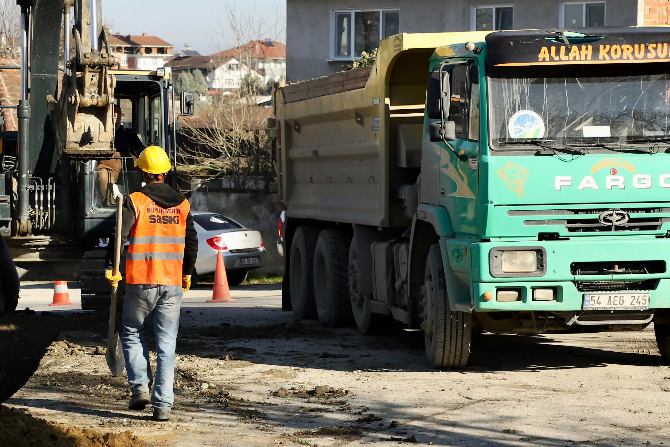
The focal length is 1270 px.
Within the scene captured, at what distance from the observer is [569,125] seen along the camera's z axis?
10.4m

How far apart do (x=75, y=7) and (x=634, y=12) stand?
725 inches

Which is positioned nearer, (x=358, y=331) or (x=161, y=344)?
(x=161, y=344)

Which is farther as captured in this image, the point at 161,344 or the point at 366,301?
the point at 366,301

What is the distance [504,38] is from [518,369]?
3082 mm

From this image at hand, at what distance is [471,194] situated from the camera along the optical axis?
10410 mm

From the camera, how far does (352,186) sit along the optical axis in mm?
13728

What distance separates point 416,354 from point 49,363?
3583 mm

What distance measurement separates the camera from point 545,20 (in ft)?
99.2

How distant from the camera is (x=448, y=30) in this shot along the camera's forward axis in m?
31.2

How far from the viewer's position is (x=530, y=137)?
10.3 meters

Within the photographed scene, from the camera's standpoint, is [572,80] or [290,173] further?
[290,173]

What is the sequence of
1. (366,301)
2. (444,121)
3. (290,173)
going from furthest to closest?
(290,173) → (366,301) → (444,121)

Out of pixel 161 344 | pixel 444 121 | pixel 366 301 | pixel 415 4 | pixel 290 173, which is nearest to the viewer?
pixel 161 344

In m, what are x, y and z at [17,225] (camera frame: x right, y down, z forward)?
(-3.60, 0.02, 14.24)

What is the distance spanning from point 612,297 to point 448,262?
1359 millimetres

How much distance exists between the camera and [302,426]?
29.4 feet

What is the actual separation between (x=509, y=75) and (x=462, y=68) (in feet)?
1.42

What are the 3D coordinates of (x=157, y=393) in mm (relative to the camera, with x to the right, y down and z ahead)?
(-1260, 1200, 8976)

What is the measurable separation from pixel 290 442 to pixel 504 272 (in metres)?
2.67

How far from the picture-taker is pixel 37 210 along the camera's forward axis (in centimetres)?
1451

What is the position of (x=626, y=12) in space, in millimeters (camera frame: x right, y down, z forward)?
(6584, -4768, 29063)

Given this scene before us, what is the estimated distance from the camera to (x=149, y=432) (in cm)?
858
